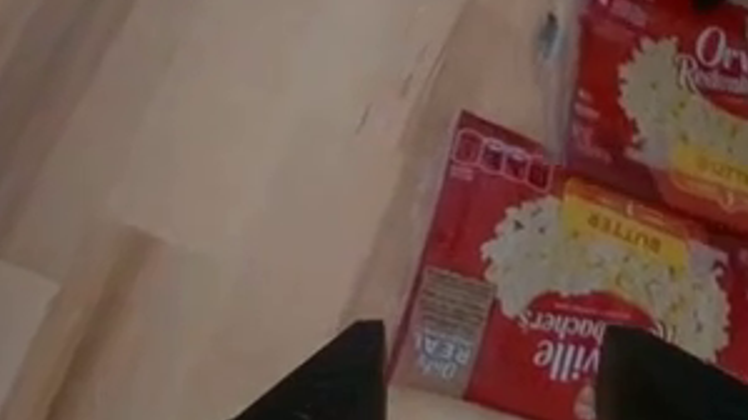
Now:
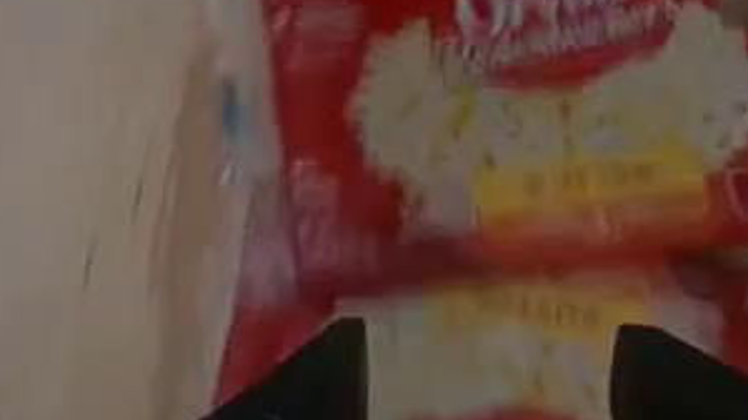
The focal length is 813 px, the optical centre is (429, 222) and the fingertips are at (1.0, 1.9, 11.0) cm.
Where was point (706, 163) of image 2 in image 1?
out of view
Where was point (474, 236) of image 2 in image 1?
[662, 175]
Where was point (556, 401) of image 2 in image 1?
[628, 293]
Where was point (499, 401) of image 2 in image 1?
[595, 287]
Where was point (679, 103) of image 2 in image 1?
out of view
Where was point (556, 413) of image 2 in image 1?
[627, 301]
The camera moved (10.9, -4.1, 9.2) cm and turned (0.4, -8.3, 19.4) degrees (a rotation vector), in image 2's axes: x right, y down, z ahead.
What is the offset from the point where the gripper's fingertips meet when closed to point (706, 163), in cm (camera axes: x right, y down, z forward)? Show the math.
Match in image 1: out of view, so can't triangulate
Depth ~ 23.0 cm
Right of the camera = (x - centre x) * depth / focal length = (706 - 429) * 23.0 / 813 = 7.8 cm
Down from the camera = (y - centre y) * depth / focal length = (163 - 222) * 23.0 / 813 = -1.7 cm
Offset = (right, down, depth) - fingertips = (7.8, -1.7, 23.0) - (1.0, 1.9, 11.0) = (6.8, -3.6, 12.0) cm
If I closed now, would that point be between the fingertips? no
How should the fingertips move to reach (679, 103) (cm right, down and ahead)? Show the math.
Match in image 1: out of view, so can't triangulate
Depth ~ 23.3 cm
Right of the camera = (x - centre x) * depth / focal length = (679 - 429) * 23.3 / 813 = 7.2 cm
Down from the camera = (y - centre y) * depth / focal length = (103 - 222) * 23.3 / 813 = -3.4 cm
Offset = (right, down, depth) - fingertips = (7.2, -3.4, 23.3) - (1.0, 1.9, 11.0) = (6.2, -5.3, 12.3) cm
If I closed now, would that point be between the fingertips? no
